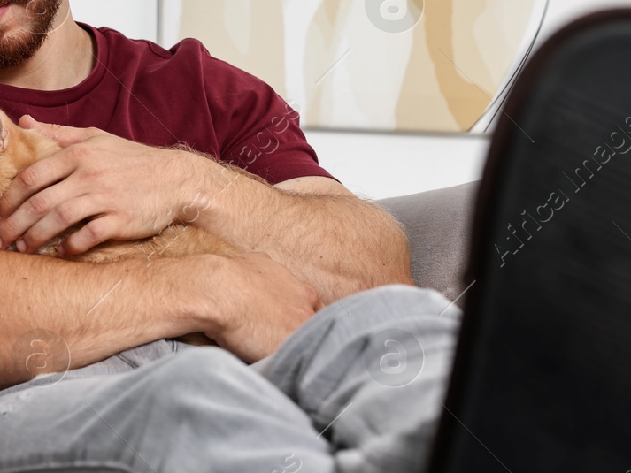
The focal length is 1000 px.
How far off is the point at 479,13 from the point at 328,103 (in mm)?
430

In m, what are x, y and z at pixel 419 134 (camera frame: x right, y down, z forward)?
(0.25, -0.25, 2.43)

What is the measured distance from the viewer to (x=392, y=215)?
1627 millimetres

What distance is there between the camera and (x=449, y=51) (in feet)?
7.91

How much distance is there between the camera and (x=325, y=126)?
2.36 metres

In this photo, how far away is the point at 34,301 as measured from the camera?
43.8 inches

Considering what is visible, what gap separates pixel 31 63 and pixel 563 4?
146 cm

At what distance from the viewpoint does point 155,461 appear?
792 millimetres

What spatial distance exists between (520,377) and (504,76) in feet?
6.48

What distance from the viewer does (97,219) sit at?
4.07ft

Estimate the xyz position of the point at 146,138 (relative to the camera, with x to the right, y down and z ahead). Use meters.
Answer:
(-0.26, -0.15, 1.52)

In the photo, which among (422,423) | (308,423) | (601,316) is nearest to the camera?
(601,316)

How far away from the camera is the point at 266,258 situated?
131cm

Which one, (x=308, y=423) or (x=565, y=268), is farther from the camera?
(x=308, y=423)

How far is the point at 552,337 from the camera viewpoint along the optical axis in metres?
0.54

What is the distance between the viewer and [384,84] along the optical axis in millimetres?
2384

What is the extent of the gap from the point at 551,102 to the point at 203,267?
72cm

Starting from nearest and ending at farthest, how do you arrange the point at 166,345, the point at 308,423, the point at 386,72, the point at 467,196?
the point at 308,423, the point at 166,345, the point at 467,196, the point at 386,72

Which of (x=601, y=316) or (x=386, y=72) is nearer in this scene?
(x=601, y=316)

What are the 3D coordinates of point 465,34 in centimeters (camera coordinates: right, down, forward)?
(36, -49, 242)

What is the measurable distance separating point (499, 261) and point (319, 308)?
0.80 m

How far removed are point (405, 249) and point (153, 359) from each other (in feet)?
1.51

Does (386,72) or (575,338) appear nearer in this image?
(575,338)
